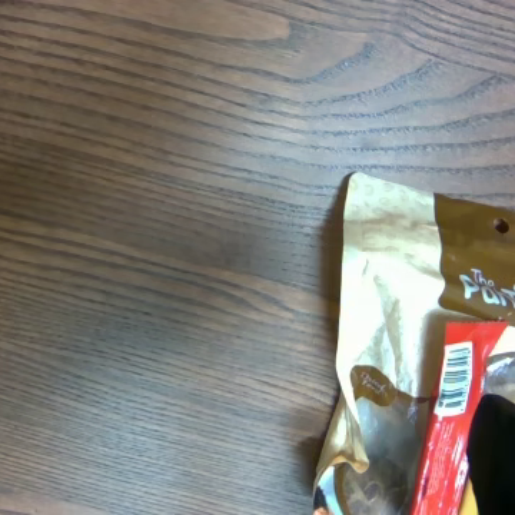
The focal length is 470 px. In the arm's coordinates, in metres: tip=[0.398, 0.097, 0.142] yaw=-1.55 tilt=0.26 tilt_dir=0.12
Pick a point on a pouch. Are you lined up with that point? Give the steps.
Pouch: at (484, 302)
Where the gripper would land: (206, 267)
Gap right in the image: about 0.122 m
Gap up in the image: about -0.007 m
Image right, in the arm's axes = (cos(yaw), sin(yaw)) = (cos(-1.55), sin(-1.55)) = (0.021, -1.000)
Image up, in the arm's axes = (-sin(yaw), cos(yaw)) = (1.000, 0.021)
Move = gap right * image right + gap up * image up = 0.122 * (0.021, -1.000) + (-0.007) * (1.000, 0.021) = (-0.004, -0.122) m
New position = tip + move = (0.398, 0.097) + (-0.004, -0.122) = (0.394, -0.025) m
Distance to move = sqrt((-0.004)^2 + (-0.122)^2) = 0.122 m
Lined up (within 0.02 m)? 0.122 >= 0.02, so no
